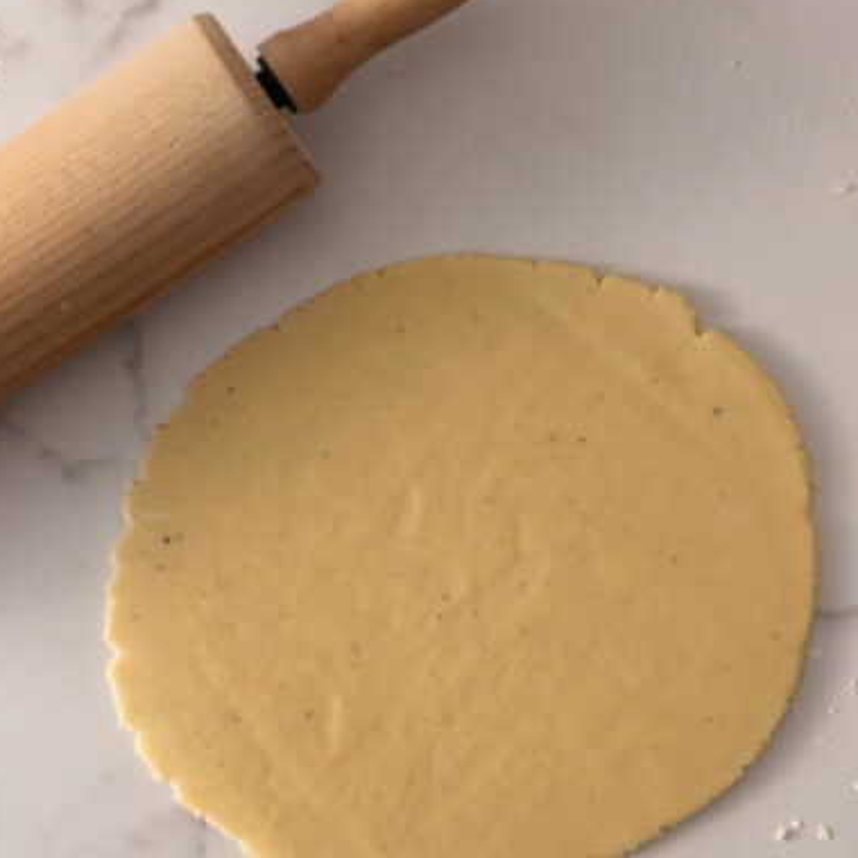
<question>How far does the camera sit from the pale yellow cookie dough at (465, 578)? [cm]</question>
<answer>58.8 centimetres</answer>
